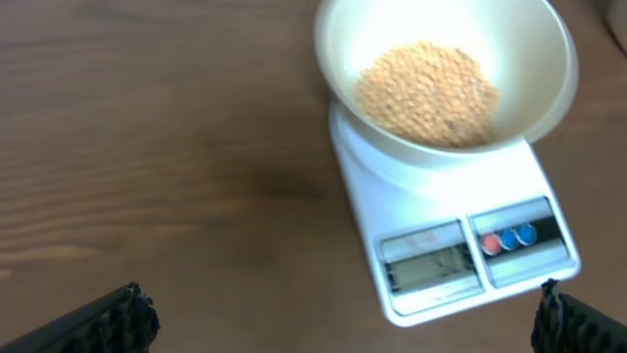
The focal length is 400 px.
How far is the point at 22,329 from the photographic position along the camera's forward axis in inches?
11.72

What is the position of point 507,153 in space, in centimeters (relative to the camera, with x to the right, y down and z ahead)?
(15.6, -1.9, 30.9)

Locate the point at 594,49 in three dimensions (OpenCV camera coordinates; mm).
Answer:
(283, -128, 376)

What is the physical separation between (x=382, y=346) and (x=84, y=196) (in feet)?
0.855

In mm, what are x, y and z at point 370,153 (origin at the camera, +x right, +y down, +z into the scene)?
(43, -17, 297)

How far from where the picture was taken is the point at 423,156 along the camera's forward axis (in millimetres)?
239

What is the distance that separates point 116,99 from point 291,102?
0.513 feet

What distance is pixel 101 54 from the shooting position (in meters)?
0.393

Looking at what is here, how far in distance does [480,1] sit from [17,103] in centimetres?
40.3

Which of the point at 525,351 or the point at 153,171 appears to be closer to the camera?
the point at 525,351

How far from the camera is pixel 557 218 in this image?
11.44 inches

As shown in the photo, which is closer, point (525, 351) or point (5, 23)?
point (525, 351)

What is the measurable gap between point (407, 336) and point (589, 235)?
172 mm

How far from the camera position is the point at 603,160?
1.084ft

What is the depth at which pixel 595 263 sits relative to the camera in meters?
0.297

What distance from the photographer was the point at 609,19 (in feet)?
1.234

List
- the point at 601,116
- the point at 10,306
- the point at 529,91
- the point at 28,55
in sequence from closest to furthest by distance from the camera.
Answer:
the point at 529,91 → the point at 10,306 → the point at 601,116 → the point at 28,55

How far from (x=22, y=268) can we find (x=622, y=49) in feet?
1.864

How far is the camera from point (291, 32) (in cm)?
39.5

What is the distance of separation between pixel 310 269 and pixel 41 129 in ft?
0.862

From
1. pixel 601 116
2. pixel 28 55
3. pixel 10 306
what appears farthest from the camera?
pixel 28 55

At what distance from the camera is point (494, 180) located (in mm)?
303

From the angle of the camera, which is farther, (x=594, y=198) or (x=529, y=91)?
(x=594, y=198)
